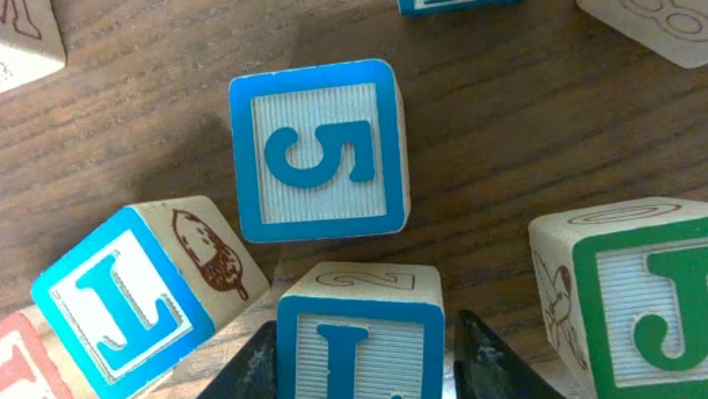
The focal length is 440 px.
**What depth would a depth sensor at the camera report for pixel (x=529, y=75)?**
Depth: 9.9 centimetres.

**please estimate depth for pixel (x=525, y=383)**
Somewhere near 6.4 centimetres.

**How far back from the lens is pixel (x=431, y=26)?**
Pixel (x=431, y=26) sits about 10.2 centimetres away.

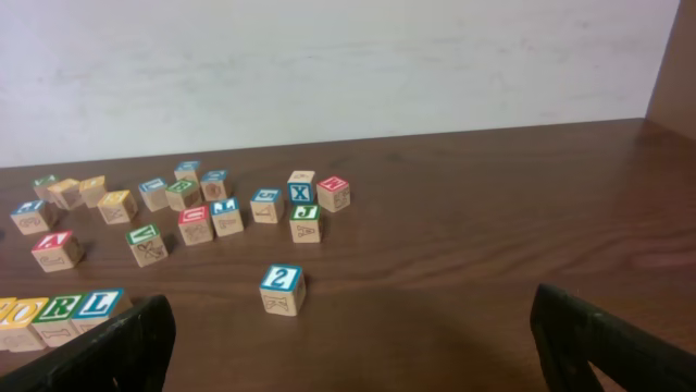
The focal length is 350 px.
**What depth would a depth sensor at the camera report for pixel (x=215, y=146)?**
Depth: 62.1 centimetres.

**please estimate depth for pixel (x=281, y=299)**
Somewhere near 29.2 centimetres.

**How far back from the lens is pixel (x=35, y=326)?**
Pixel (x=35, y=326) sits about 27.5 centimetres away.

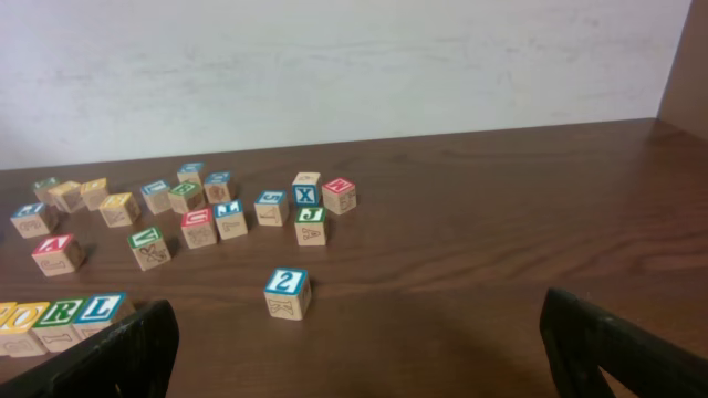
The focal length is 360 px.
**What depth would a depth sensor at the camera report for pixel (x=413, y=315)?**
Depth: 29.7 centimetres.

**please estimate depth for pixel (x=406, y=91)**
Somewhere near 58.5 centimetres.

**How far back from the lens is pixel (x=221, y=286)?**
Pixel (x=221, y=286) sits about 34.1 centimetres away.

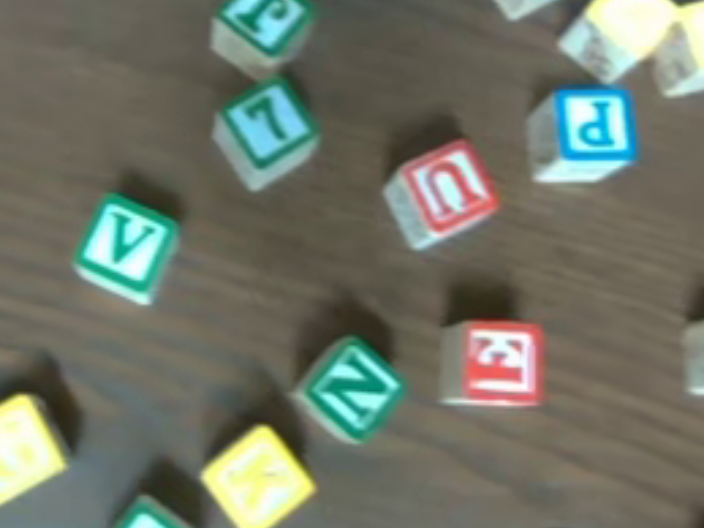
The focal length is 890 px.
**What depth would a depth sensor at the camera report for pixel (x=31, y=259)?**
Depth: 34.3 centimetres.

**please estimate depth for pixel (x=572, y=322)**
Somewhere near 38.3 centimetres.

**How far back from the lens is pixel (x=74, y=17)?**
Pixel (x=74, y=17) sits about 36.5 centimetres away.

